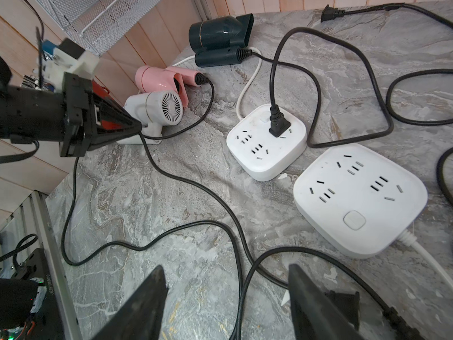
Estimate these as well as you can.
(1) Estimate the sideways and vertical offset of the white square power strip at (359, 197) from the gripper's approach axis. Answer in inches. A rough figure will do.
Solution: 5 in to the right / 1 in down
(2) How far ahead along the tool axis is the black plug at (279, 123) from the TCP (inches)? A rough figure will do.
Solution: 7 in
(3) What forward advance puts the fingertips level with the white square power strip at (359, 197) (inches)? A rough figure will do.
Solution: 4 in
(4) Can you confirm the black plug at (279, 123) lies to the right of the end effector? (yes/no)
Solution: yes
